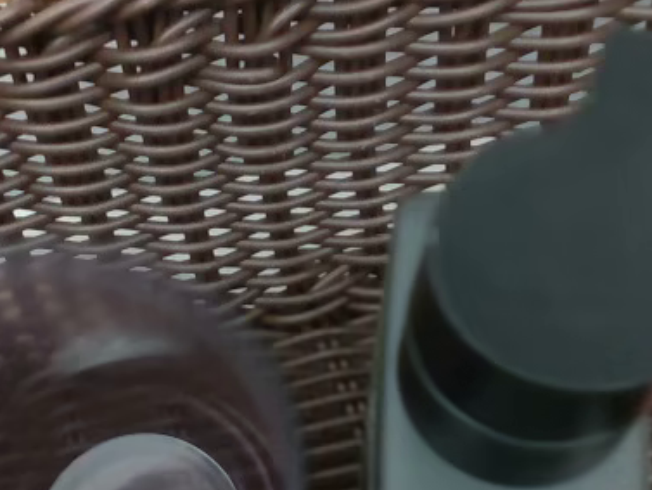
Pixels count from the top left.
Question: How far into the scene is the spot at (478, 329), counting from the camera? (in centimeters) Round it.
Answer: Around 11 cm

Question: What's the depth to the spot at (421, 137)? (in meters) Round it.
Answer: Around 0.23 m

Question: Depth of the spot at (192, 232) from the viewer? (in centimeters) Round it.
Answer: Around 24 cm

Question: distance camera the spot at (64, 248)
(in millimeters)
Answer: Around 238 mm

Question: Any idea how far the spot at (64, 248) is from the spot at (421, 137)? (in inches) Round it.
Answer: Around 3 in

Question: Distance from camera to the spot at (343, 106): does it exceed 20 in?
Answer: No

